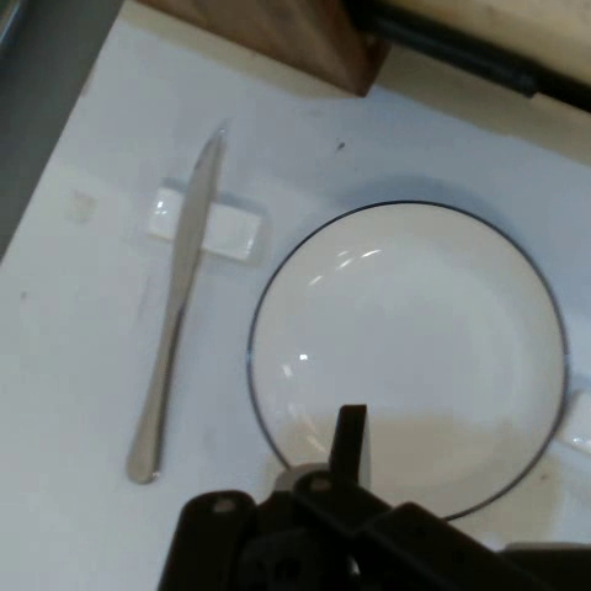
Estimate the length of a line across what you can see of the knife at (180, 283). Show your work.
Actual span: about 22.5 cm
Edge pixels: (139, 483), (211, 137)
Apparent span = sqrt((211 - 139)^2 + (483 - 137)^2) = 353 px
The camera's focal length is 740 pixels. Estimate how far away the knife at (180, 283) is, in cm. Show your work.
Depth = focal length * actual span / apparent span = 740 * 22.5 / 353 = 47.2 cm
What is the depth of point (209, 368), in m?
0.466
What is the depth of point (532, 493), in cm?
42.4
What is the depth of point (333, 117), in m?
0.479
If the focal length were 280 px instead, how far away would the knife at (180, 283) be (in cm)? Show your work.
Depth = focal length * actual span / apparent span = 280 * 22.5 / 353 = 17.8 cm
